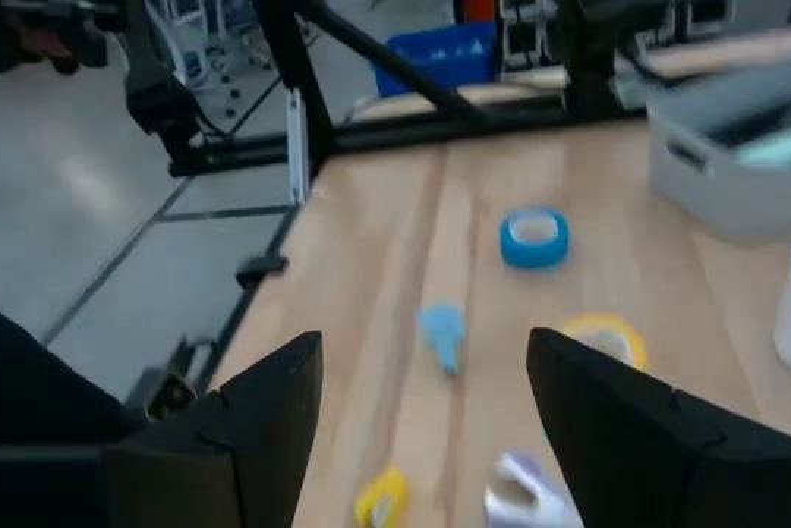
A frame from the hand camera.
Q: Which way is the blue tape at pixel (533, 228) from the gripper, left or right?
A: Looks like right.
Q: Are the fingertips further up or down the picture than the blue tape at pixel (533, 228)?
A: In the picture, the fingertips appear further down.
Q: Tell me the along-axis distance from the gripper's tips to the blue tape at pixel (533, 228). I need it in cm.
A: It's 33.4 cm.
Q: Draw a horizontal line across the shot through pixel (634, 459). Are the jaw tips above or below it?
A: The jaw tips appear above pixel (634, 459) in the shot.
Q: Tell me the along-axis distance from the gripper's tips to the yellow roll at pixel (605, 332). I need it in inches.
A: I'd say 8.2 in.
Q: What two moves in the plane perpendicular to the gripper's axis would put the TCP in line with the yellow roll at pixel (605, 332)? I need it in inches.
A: It's 6.0 in to the right and 4.3 in down in the gripper's frame.
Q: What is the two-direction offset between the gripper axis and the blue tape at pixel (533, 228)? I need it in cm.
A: Aligning the claw with the blue tape at pixel (533, 228) in the gripper's frame takes 13.3 cm to the right and 6.7 cm down.
